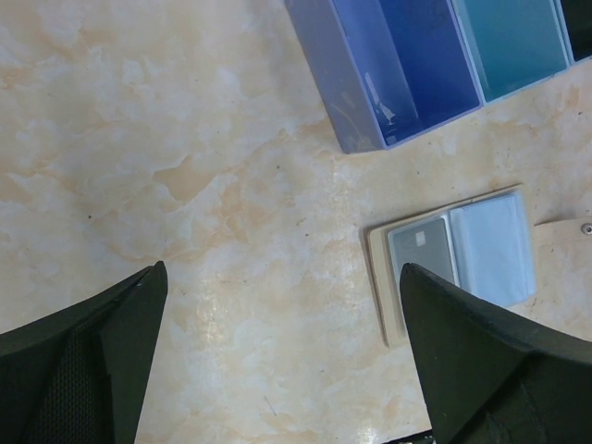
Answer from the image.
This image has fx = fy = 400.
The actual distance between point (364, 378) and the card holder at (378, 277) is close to 0.086 metres.
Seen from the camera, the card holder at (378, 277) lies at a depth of 0.327 metres.
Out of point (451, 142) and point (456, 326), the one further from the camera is point (451, 142).
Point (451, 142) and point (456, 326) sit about 0.268 metres from each other.
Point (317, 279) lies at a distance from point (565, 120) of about 0.271 metres.
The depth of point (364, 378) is 0.334 metres.
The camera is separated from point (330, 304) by 0.320 metres.
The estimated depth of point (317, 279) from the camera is 0.315 metres.
